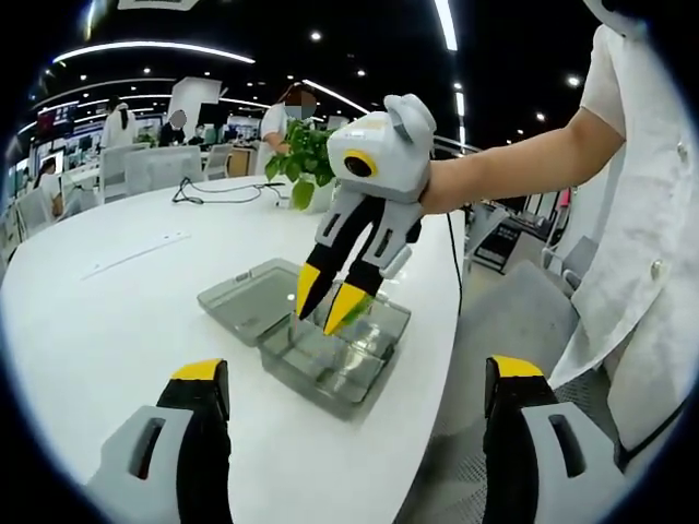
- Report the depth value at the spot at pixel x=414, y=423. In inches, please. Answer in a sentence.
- From the viewpoint of this photo, the spot at pixel x=414, y=423 is 7.5in away.
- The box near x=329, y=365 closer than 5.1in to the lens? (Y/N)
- N.
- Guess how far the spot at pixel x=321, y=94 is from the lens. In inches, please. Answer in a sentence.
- Looking through the camera, the spot at pixel x=321, y=94 is about 167.1in away.
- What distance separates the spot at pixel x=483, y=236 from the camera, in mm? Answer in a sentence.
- The spot at pixel x=483, y=236 lies at roughly 1231mm from the camera.
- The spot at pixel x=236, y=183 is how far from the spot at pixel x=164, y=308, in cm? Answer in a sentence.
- The spot at pixel x=236, y=183 lies at a distance from the spot at pixel x=164, y=308 of about 90.4cm.
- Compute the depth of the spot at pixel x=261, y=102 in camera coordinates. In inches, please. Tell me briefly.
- The spot at pixel x=261, y=102 is at a depth of 166.8in.
